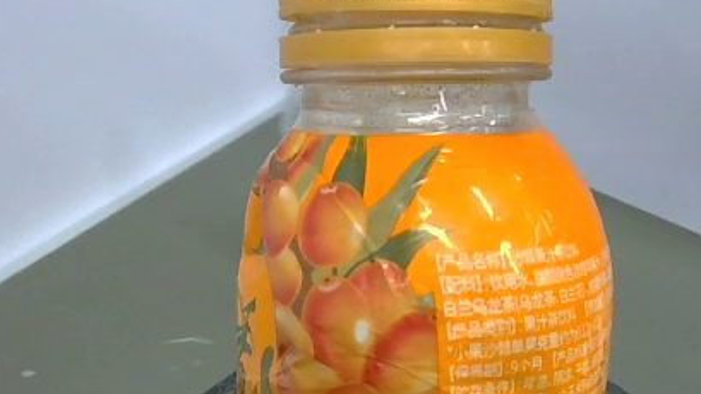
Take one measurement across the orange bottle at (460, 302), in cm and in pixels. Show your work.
Real size ≈ 5.4 cm
Opposite edges: (239, 302), (611, 302)
Size in the image = 611 - 239 = 372 px
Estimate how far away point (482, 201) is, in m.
0.084
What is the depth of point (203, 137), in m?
0.830
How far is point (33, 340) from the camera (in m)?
0.602
